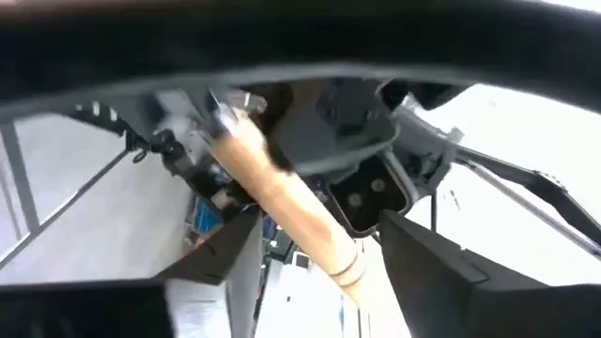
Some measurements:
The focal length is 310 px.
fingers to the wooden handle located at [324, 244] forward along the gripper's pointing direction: 1.2 cm
